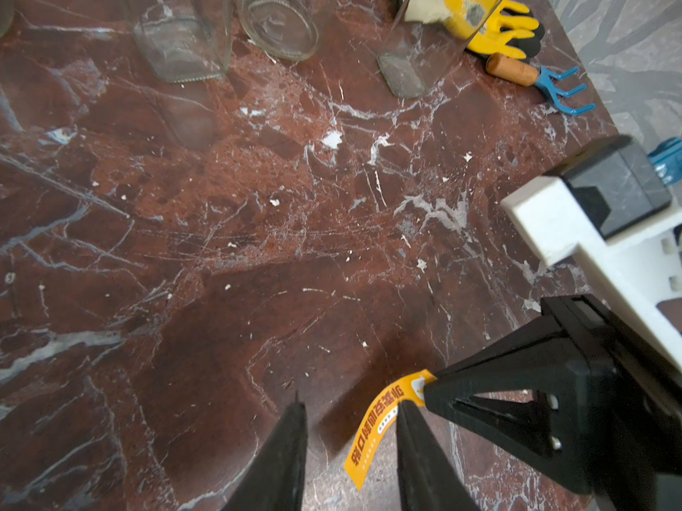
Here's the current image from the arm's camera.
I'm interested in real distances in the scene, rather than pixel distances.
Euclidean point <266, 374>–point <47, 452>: 0.097 metres
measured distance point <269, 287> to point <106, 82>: 0.161 metres
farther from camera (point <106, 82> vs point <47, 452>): point <106, 82>
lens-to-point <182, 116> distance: 0.202 metres
